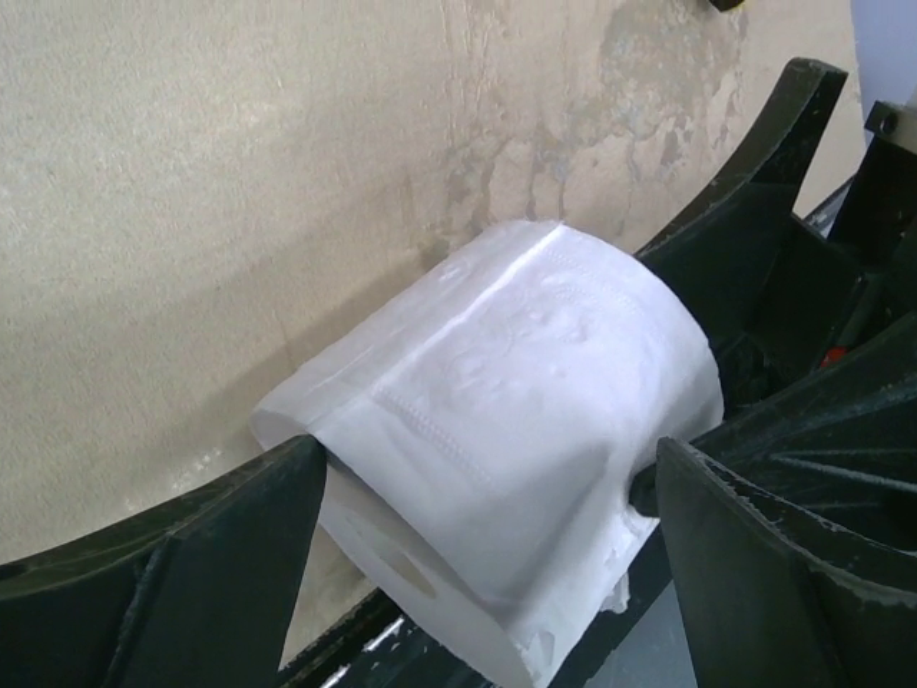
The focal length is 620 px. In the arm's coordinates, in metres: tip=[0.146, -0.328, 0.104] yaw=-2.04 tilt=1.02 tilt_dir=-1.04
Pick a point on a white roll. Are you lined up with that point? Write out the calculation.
White roll: at (520, 373)
Spot straight below the gripper: (488, 449)
Offset right in the image ≈ 0.011 m
Offset up in the image ≈ 0.018 m
Image right, in the arm's axes = (cos(yaw), sin(yaw)) = (cos(-2.04), sin(-2.04)) = (-0.452, -0.892)
Image up, in the arm's axes = (-sin(yaw), cos(yaw)) = (0.892, -0.452)
Move = offset right · image right + offset up · image up = 0.011 · (-0.452, -0.892) + 0.018 · (0.892, -0.452) = (0.011, -0.018) m
New position = tip + move = (0.146, -0.328) + (0.011, -0.018) = (0.157, -0.346) m
Length of the move = √(0.011² + (-0.018)²) = 0.021 m
Lined up (within 0.02 m)? 0.021 ≥ 0.02, so no
